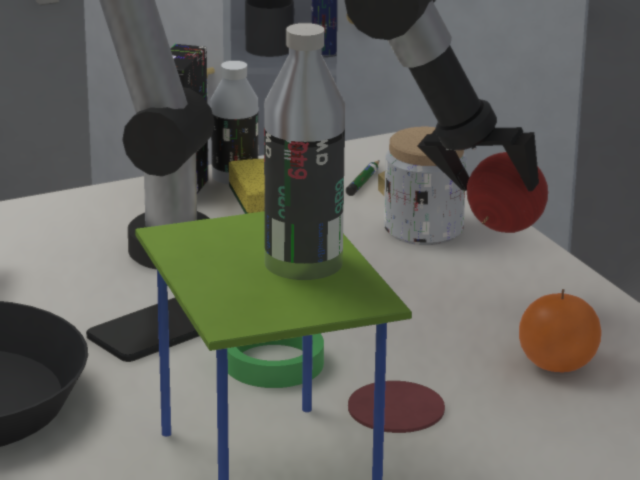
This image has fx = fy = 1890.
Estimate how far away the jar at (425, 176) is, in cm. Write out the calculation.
Actual size ≈ 13.2 cm
Edges: (425, 127), (425, 244)
Size in pixels = 244 - 127 = 117 px
Depth = focal length * actual size / size in pixels = 1890 * 13.2 / 117 = 213.2 cm
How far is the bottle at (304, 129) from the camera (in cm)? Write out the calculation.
Actual size ≈ 21.2 cm
Edges: (304, 23), (304, 279)
Size in pixels = 279 - 23 = 256 px
Depth = focal length * actual size / size in pixels = 1890 * 21.2 / 256 = 156.5 cm
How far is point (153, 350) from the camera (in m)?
1.86
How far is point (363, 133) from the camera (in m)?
3.30
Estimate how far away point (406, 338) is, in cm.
189.5
